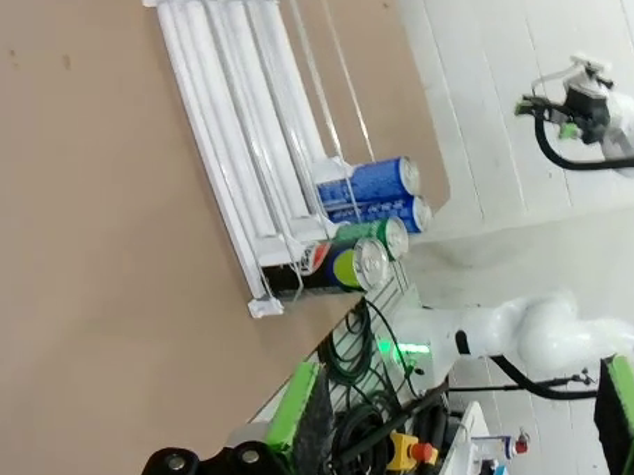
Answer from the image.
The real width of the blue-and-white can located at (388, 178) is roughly 1.8 inches.
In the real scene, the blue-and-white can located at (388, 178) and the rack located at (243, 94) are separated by 8.0 inches, point to point.
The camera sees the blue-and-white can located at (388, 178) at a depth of 24.1 inches.
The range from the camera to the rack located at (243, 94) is 22.3 inches.
